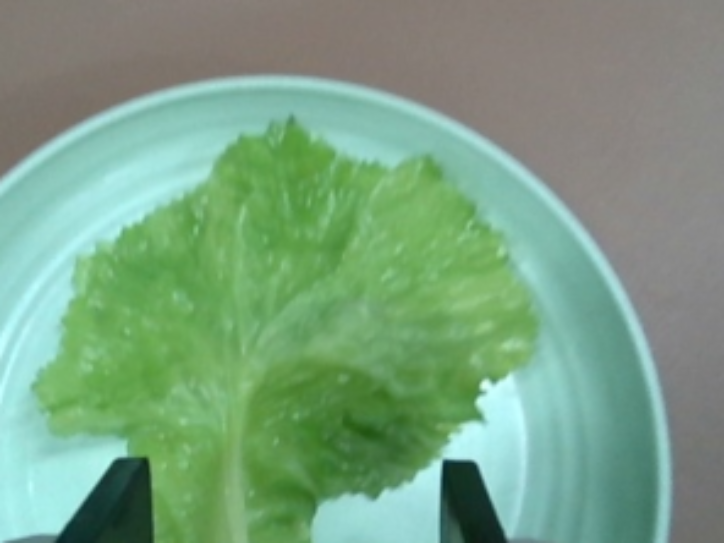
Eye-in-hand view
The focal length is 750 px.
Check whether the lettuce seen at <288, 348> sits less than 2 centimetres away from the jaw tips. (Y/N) N
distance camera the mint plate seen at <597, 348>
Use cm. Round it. 21
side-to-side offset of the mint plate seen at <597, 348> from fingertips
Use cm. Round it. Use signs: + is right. 8
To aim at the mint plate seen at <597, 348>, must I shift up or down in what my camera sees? up
